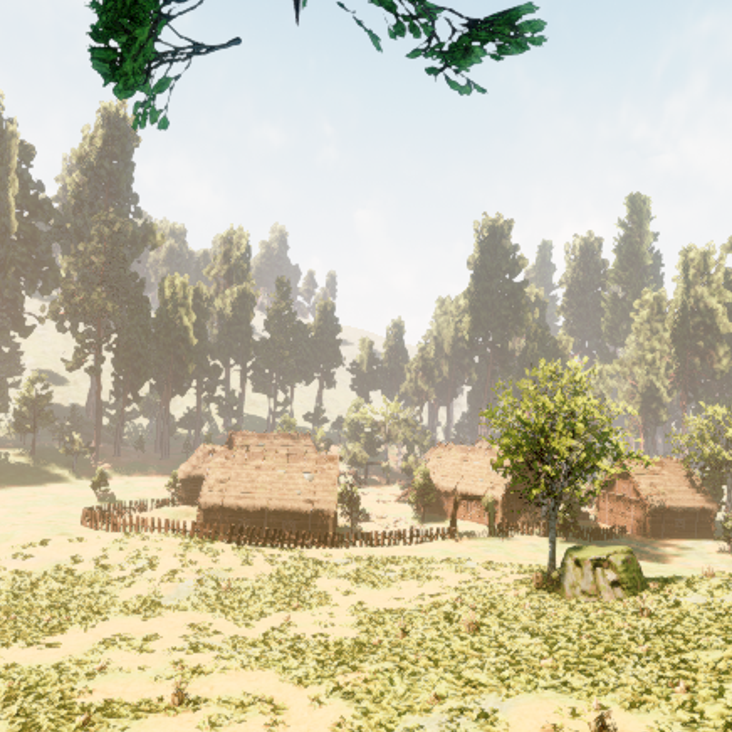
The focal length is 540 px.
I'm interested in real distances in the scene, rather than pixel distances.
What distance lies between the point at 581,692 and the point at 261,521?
124 feet

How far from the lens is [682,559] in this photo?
1801 inches

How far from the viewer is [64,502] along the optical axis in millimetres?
53830

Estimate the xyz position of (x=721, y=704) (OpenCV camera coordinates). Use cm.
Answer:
(804, 771, 1193)

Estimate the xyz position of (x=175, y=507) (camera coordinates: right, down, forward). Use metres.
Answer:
(-19.77, 14.86, 54.52)

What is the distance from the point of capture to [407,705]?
14.4 meters

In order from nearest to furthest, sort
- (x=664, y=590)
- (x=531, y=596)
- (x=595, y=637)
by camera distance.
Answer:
(x=595, y=637)
(x=664, y=590)
(x=531, y=596)

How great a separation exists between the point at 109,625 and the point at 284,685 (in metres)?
10.7

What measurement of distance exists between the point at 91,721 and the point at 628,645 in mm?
16246

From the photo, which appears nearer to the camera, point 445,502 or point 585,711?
point 585,711

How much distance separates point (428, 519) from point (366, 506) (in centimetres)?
882

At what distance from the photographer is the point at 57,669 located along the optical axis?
59.4 ft

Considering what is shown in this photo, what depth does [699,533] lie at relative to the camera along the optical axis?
55.7 metres

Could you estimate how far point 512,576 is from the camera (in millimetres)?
32132

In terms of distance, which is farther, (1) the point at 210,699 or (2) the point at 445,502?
(2) the point at 445,502

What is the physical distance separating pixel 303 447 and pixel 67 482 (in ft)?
97.4

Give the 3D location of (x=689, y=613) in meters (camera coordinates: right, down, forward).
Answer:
(12.23, 9.46, 20.10)

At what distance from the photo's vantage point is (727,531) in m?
50.2

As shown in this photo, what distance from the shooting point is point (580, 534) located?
50334mm

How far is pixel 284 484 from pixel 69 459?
42.0m

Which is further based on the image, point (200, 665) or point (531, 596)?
point (531, 596)

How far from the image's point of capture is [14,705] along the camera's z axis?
15.4 metres

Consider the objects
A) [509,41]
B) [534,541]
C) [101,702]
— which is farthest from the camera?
[534,541]
